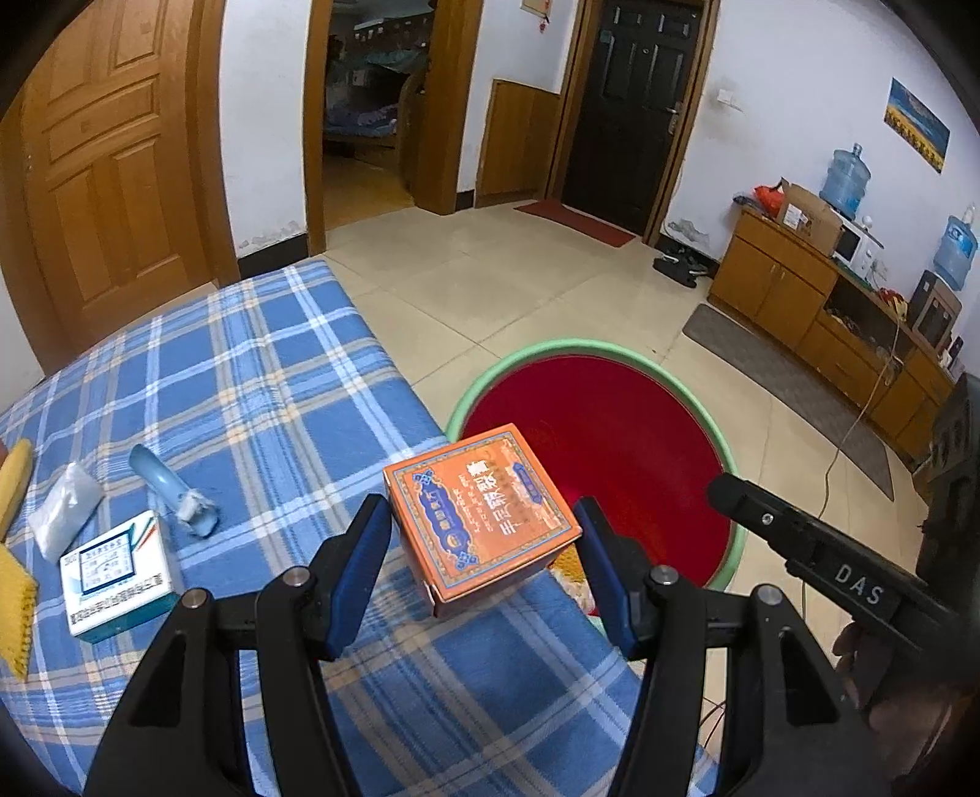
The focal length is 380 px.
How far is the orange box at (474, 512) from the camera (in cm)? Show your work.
Real size ~ 4.8 cm
Endpoints: (404, 547), (548, 477)
Apparent size = sqrt((548 - 404)**2 + (547 - 477)**2) = 160 px
Distance = focal length * real size / apparent size = 380 * 4.8 / 160 = 11.4 cm
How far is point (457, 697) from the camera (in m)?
0.124
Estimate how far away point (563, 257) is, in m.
1.809
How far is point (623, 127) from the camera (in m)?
1.970
